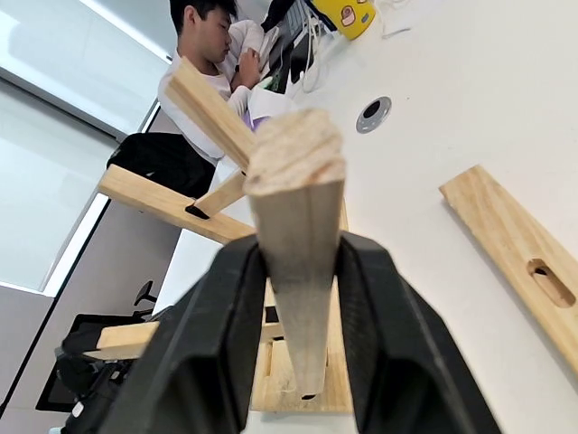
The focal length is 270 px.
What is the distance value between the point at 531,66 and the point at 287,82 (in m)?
0.609

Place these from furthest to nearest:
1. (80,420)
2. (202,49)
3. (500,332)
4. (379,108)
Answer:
1. (202,49)
2. (379,108)
3. (80,420)
4. (500,332)

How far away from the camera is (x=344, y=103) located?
1.516 ft

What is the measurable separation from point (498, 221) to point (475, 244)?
0.095ft

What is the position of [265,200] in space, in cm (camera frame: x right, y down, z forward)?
(-0.7, -0.7, 6.9)

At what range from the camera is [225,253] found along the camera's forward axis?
0.254 feet

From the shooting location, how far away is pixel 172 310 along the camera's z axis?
0.207 ft

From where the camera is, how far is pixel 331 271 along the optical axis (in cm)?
8.9

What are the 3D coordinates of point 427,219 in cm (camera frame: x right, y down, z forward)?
(12.3, -1.0, 25.2)

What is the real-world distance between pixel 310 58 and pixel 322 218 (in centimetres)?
74.1

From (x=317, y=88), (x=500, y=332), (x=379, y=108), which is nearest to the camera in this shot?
(x=500, y=332)

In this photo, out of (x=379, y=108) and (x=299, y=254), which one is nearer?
(x=299, y=254)

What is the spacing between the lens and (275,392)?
280mm

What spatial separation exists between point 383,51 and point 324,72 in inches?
6.82

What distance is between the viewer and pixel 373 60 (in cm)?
45.2

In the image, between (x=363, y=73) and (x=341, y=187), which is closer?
(x=341, y=187)

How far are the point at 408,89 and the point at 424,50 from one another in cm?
6.3

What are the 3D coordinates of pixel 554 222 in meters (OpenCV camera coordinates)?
(0.172, -0.005, 0.180)

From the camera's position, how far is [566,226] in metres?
0.174

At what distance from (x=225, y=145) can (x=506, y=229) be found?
0.723 feet

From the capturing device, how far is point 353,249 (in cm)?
7.8

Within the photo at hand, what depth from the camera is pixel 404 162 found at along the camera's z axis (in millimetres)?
303

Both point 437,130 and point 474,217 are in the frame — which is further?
point 437,130
